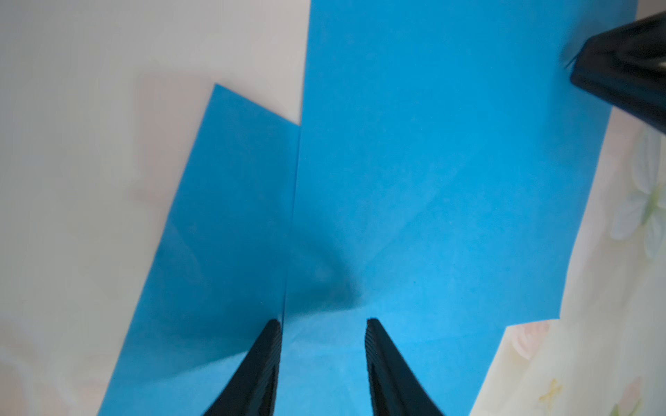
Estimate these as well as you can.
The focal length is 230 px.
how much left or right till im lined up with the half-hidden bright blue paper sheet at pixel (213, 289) left: 4.1cm
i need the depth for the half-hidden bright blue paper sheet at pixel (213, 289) about 8.5cm
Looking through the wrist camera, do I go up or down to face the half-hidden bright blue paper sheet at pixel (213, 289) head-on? up
